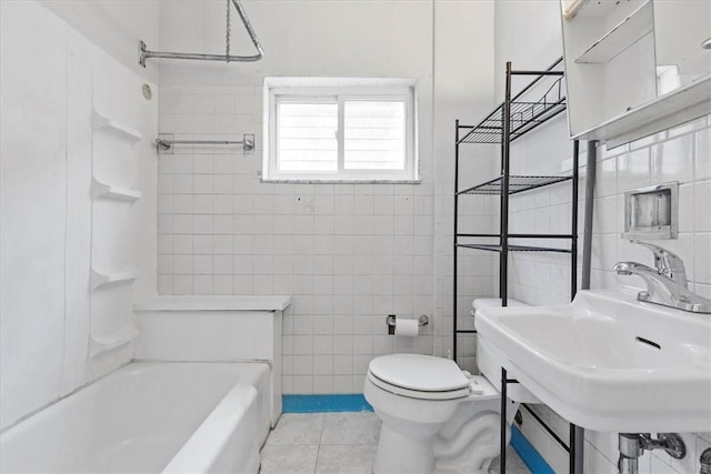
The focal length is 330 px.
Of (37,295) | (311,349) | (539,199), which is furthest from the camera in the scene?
(311,349)

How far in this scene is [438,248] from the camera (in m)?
1.94

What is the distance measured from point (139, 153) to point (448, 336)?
6.49ft

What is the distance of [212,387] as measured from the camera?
5.20 feet

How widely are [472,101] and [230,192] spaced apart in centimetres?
151

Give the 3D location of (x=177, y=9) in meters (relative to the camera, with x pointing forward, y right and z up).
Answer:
(1.97, -1.05, 1.34)

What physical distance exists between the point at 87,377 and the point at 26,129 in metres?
1.01

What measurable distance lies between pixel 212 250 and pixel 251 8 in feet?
4.72

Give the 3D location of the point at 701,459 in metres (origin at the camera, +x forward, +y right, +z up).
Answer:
(0.71, 0.73, -0.47)

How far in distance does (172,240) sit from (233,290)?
46cm

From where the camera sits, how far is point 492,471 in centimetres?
145

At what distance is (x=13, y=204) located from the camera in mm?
1116

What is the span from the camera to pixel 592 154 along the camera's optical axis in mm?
1109

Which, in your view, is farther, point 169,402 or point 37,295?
point 169,402

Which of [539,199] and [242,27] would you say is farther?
[242,27]

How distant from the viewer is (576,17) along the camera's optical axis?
1.06 meters

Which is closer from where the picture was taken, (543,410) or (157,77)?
(543,410)

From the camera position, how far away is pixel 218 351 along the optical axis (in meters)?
1.69

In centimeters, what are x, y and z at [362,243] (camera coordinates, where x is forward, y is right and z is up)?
(196, 4, -4)

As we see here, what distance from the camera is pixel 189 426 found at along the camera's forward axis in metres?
1.53

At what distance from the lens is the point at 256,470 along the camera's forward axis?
1403mm

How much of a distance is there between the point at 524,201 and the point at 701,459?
1.10 metres

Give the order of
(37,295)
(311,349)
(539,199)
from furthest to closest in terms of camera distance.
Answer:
(311,349)
(539,199)
(37,295)
